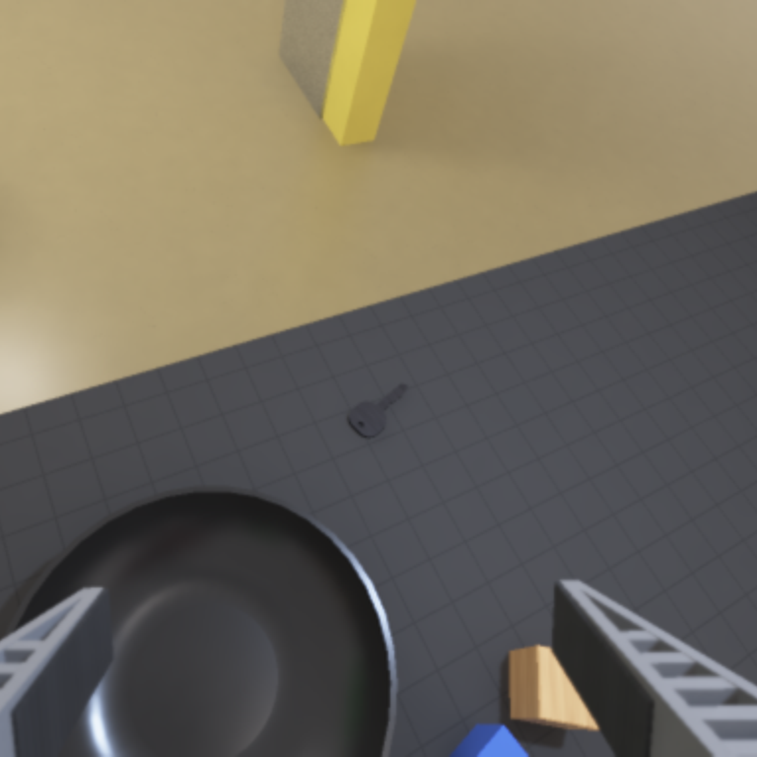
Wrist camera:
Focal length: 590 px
How far forward is the key, measured from the fingertips along where the gripper points? No need to be exact. 292 millimetres along the approach axis.
How far forward is the bowl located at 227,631, measured from the fingertips along where the gripper points? No need to be exact. 196 millimetres along the approach axis.
How far forward is the block located at 545,690, measured from the fingertips along where the gripper points? No need to be exact. 179 millimetres along the approach axis.
How far forward is the point at 243,414, measured from the fingertips along where the gripper points? No need to be exact. 278 millimetres along the approach axis.
How far forward is the point at 164,726, measured from the fingertips along where the gripper points? No need to be exact. 166 millimetres along the approach axis.
